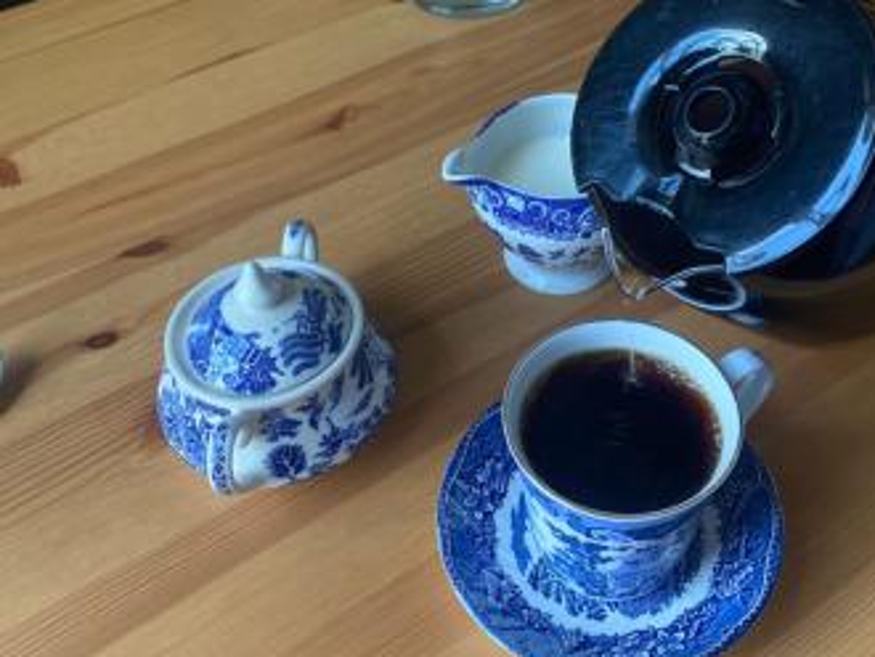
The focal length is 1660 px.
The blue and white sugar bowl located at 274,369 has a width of 0.11 metres.
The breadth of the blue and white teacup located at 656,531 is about 0.09 metres.
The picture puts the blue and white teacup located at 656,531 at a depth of 0.61 metres.
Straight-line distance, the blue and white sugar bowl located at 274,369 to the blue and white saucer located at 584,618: 0.16 metres.
